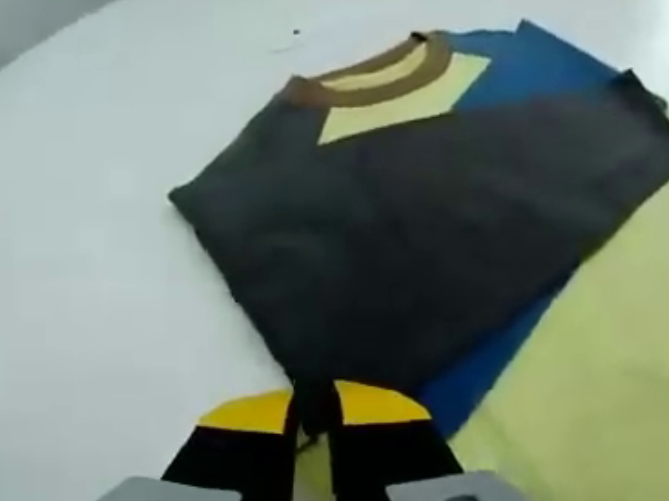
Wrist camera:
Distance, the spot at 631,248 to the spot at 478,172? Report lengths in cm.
Approx. 9.4 cm
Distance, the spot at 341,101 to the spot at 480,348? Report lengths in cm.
Approx. 17.6 cm
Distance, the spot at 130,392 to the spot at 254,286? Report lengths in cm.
Approx. 7.5 cm
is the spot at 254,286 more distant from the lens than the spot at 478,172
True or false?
False
